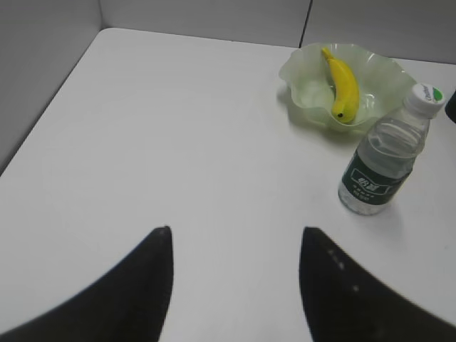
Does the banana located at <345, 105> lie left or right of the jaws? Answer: Right.
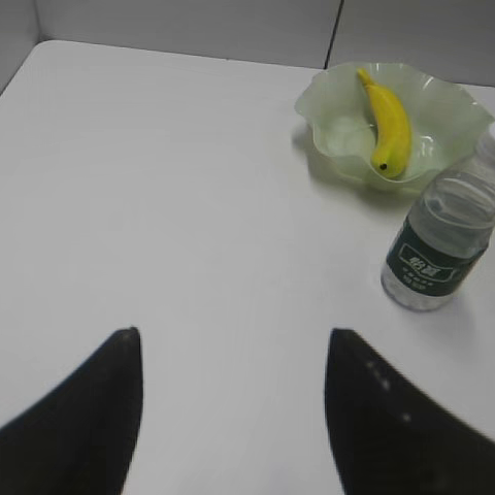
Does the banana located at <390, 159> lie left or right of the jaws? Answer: Right.
